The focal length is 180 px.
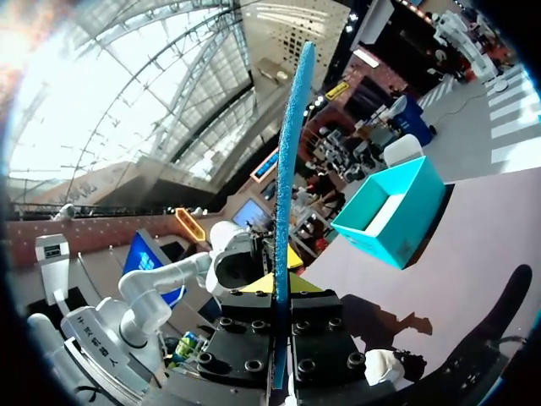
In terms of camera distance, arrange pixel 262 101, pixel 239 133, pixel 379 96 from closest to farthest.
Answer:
pixel 379 96 → pixel 262 101 → pixel 239 133

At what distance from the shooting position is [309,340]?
0.057m

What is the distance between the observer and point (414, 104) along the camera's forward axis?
79.55 inches

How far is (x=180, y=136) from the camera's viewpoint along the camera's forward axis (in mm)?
4493

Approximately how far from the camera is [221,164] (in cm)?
667.9

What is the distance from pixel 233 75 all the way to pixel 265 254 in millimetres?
6254

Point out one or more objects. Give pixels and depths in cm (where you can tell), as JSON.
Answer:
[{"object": "teal box", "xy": [389, 212]}, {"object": "insole", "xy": [287, 169], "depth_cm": 7.3}]

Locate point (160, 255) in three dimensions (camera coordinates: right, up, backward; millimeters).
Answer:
(-970, -379, -1137)

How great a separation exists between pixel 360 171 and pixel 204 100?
16.019ft

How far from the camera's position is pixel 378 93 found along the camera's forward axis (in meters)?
4.345

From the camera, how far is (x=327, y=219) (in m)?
2.906

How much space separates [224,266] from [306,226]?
8.868 feet

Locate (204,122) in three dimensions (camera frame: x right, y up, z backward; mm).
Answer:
(-2543, 2792, -4914)

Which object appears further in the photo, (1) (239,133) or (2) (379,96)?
(1) (239,133)

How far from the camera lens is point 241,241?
0.365 metres

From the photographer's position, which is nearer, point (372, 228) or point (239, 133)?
point (372, 228)

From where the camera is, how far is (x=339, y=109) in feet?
17.156

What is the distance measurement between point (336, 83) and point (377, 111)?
1764mm
